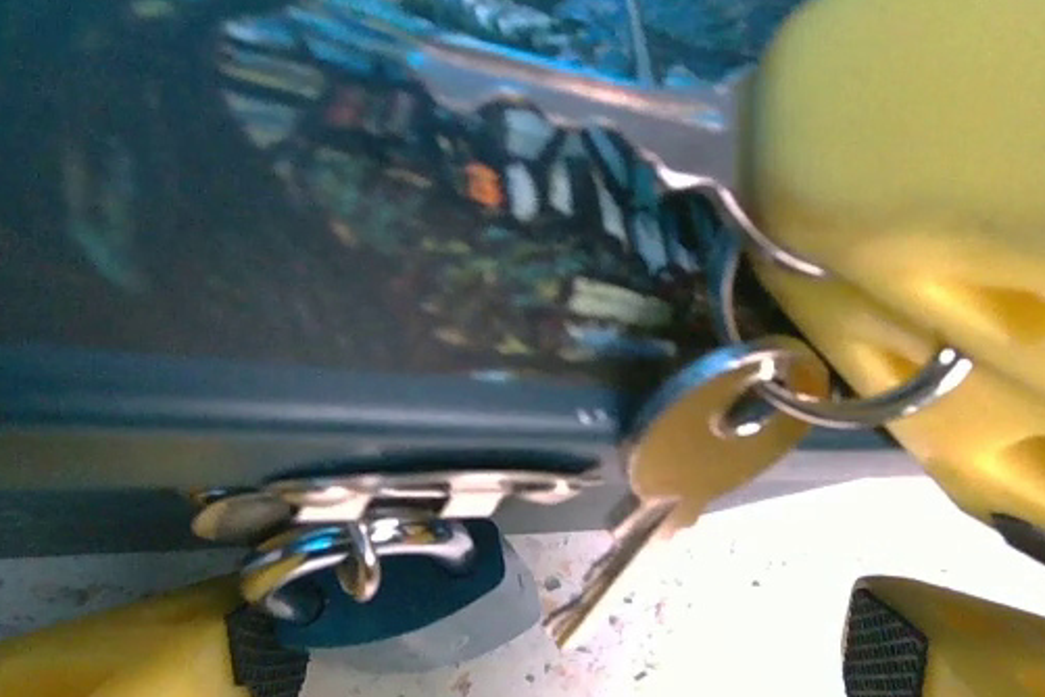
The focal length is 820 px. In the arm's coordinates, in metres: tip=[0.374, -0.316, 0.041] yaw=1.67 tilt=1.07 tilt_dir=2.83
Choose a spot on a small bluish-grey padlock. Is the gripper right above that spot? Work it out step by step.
Small bluish-grey padlock: at (401, 612)
Where the gripper would land: (567, 616)
Error right in the picture ≈ -0.021 m
Error up in the picture ≈ -0.002 m
Picture right, in the arm's axes = (cos(yaw), sin(yaw)) = (cos(1.67), sin(1.67)) = (-0.099, 0.995)
Picture up, in the arm's axes = (-sin(yaw), cos(yaw)) = (-0.995, -0.099)
Move = error right × picture right + error up × picture up = -0.021 × (-0.099, 0.995) + (-0.002) × (-0.995, -0.099) = (0.004, -0.021) m
Goal = tip + move = (0.374, -0.316) + (0.004, -0.021) = (0.378, -0.337) m
Distance to move = √(0.004² + (-0.021)²) = 0.021 m
Lined up (within 0.02 m)? 0.021 ≥ 0.02, so no
